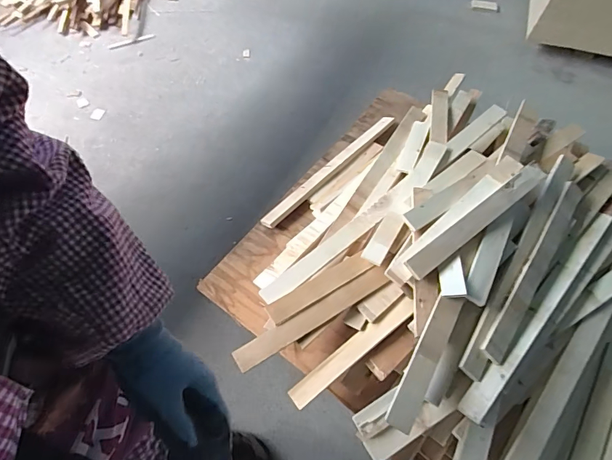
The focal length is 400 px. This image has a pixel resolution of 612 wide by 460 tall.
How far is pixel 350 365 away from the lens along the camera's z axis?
87.5 cm

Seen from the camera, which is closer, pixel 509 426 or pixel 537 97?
pixel 509 426

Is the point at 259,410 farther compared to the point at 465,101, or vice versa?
the point at 465,101

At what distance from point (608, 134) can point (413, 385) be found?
1.501m

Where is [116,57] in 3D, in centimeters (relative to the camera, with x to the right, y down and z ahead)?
(-81.1, -73.6, 173.4)

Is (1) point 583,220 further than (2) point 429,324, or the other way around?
(1) point 583,220

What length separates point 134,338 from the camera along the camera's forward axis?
31.1 centimetres

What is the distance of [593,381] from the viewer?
0.929 metres

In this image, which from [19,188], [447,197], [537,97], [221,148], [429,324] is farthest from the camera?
[537,97]

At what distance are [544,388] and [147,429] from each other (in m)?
0.842

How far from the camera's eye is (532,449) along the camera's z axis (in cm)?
82.1

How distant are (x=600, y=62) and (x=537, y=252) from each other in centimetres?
132.6

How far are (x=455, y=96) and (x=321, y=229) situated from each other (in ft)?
2.163

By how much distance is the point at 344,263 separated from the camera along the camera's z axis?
977 millimetres

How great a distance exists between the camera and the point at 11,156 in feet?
0.807

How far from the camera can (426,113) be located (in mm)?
1316

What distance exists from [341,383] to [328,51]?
147.8 centimetres

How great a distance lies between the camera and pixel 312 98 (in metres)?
1.702

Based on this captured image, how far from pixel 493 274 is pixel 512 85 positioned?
121.4 centimetres

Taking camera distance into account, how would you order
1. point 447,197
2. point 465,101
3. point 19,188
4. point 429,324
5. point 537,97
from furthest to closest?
point 537,97 → point 465,101 → point 447,197 → point 429,324 → point 19,188

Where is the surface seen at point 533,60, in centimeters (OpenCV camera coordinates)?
(98.3, -72.9, 174.5)

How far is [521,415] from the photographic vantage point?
85.9 centimetres

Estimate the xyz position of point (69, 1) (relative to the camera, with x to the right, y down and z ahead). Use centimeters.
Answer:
(-106.8, -102.9, 182.7)
